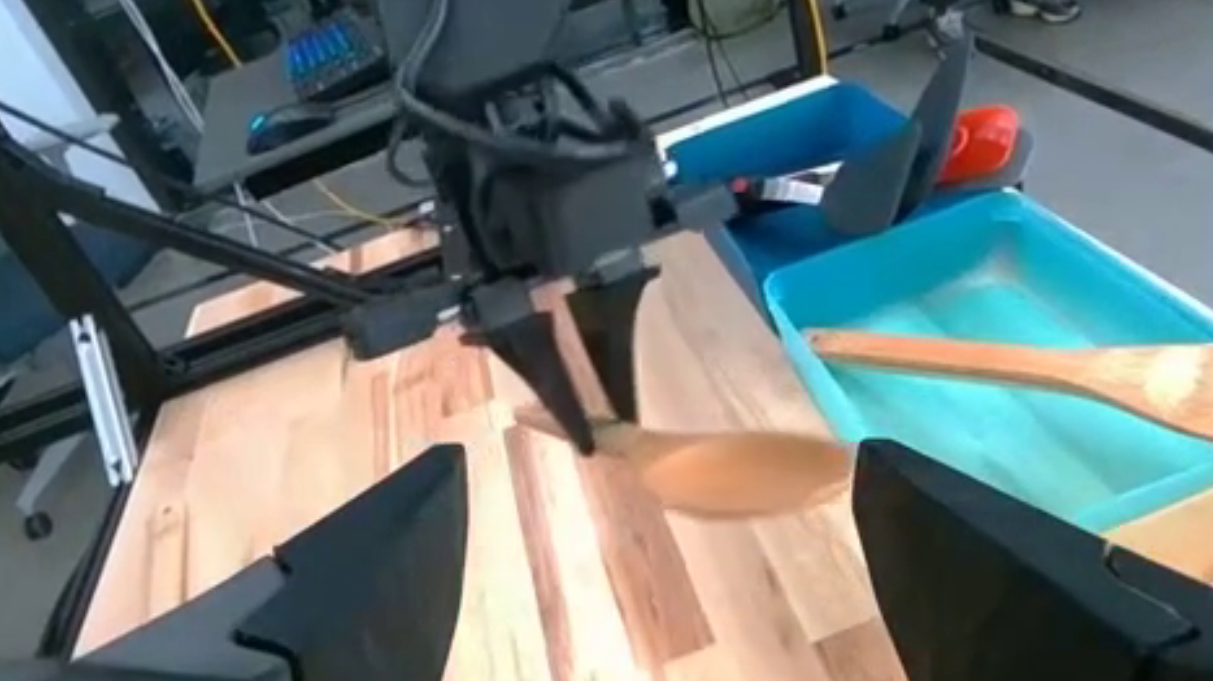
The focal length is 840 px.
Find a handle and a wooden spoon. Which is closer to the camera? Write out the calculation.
Handle: pixel (918, 354), depth ≈ 50.0 cm
Wooden spoon: pixel (731, 474), depth ≈ 25.7 cm
Comparison: 25.7 < 50.0
Closer to the camera: wooden spoon
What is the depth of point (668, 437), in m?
0.296
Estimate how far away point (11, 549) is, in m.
2.095
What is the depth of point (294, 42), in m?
1.465
